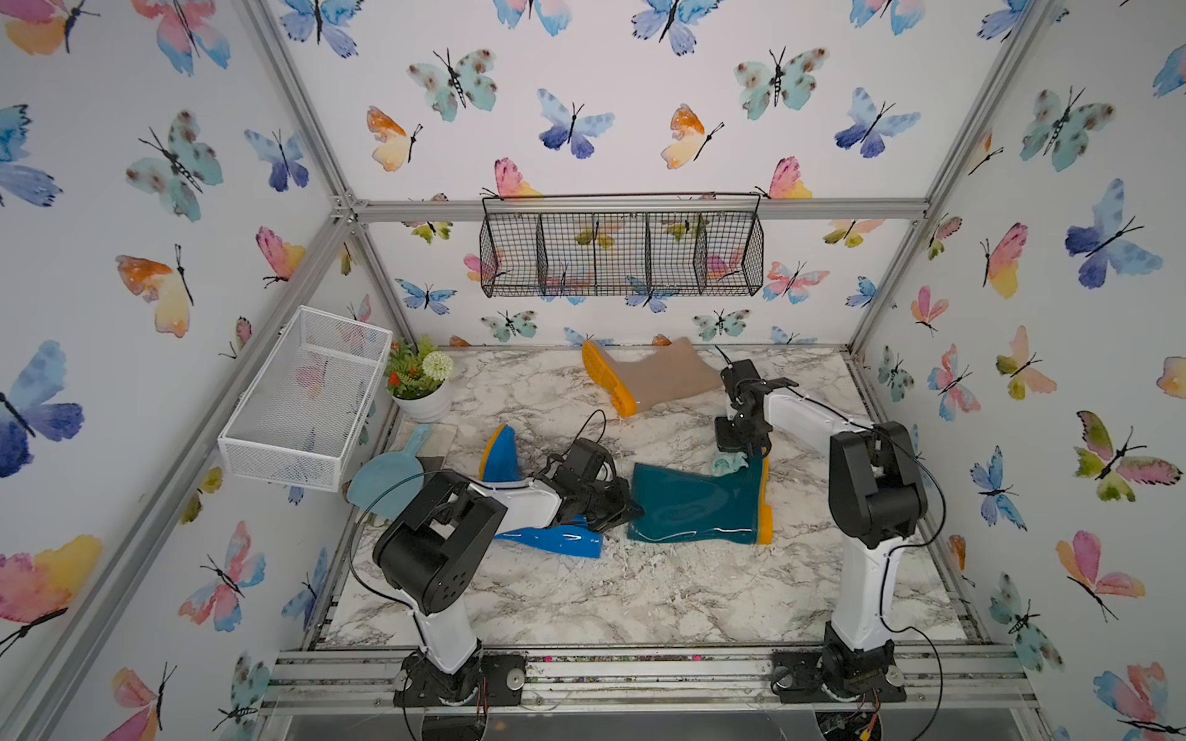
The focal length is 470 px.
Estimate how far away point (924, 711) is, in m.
0.721
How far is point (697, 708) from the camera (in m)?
0.730
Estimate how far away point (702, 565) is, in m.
0.877
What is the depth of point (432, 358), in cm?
98.0
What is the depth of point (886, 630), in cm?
63.1
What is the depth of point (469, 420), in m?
1.092
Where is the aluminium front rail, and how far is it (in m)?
(317, 681), 0.763 m
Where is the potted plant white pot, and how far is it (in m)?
(432, 405), 1.020 m
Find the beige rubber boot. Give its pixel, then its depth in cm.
(632, 388), 107.1 cm
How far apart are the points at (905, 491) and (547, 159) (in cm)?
81.1
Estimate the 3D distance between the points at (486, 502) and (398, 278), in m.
0.808
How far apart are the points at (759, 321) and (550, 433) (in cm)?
60.6
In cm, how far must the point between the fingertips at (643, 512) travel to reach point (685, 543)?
9.8
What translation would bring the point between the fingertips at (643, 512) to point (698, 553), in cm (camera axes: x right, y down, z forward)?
10.4, 7.3, -1.8
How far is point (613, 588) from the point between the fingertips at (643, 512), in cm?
14.9
